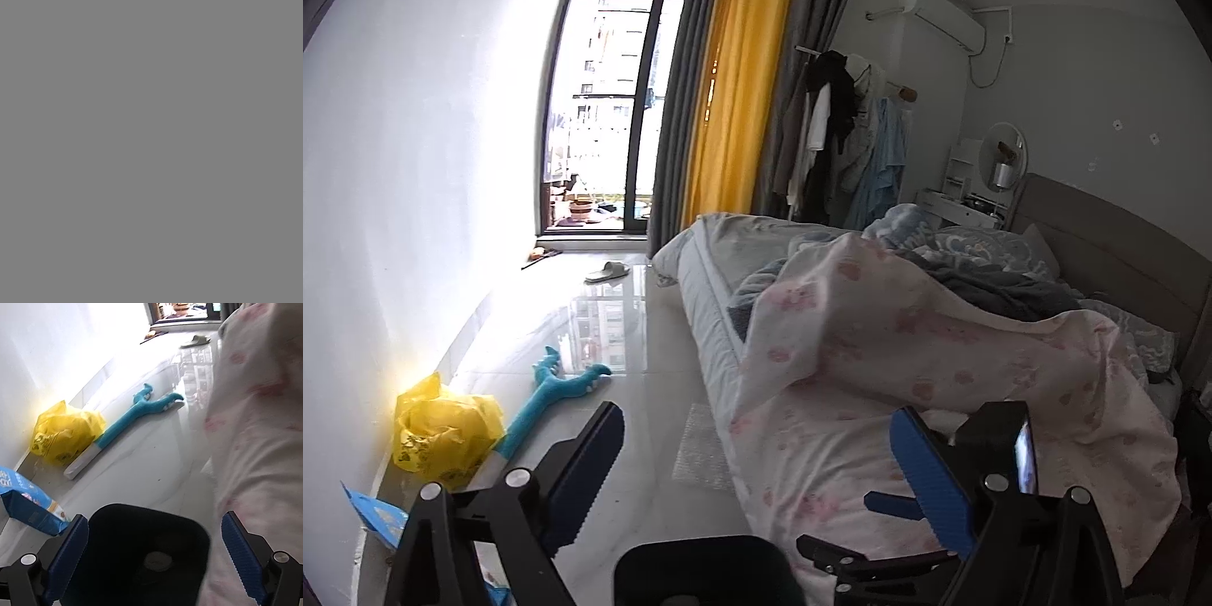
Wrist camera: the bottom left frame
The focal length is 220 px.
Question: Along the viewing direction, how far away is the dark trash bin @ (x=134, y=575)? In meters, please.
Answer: In camera coordinates, the dark trash bin @ (x=134, y=575) has a depth of 0.509 meters.

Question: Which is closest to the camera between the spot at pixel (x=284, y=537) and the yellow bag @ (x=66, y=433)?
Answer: Of the spot at pixel (x=284, y=537) and the yellow bag @ (x=66, y=433), nearest the camera position is the spot at pixel (x=284, y=537).

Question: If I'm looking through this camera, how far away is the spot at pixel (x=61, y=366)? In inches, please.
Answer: The z-distance from the camera to the spot at pixel (x=61, y=366) is 39.8 inches.

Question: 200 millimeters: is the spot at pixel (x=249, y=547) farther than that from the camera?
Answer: no

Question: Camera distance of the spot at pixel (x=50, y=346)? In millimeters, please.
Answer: The spot at pixel (x=50, y=346) sits 909 millimeters from the camera.

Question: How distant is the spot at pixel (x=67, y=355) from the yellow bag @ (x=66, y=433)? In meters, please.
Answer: Measured in 3D, the distance from the yellow bag @ (x=66, y=433) to the spot at pixel (x=67, y=355) is 0.509 meters.

